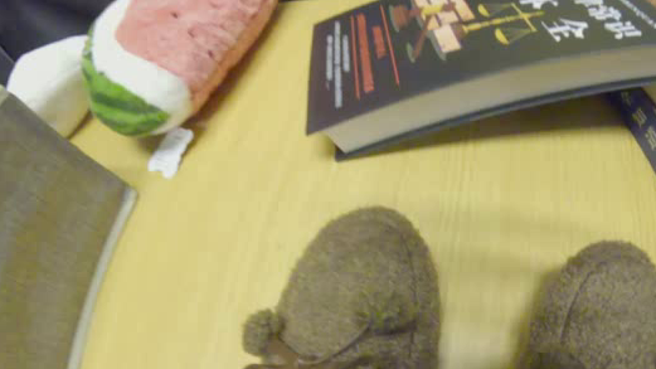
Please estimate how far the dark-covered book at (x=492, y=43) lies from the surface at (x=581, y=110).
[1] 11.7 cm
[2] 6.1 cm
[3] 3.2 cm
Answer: 1
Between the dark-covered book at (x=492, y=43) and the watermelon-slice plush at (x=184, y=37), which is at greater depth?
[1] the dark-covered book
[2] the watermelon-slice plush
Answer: 2
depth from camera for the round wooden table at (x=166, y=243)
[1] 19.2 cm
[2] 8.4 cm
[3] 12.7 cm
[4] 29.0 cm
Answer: 4
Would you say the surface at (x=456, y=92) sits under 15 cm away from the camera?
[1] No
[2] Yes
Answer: 1
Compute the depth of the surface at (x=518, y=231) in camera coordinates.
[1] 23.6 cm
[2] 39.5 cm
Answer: 1
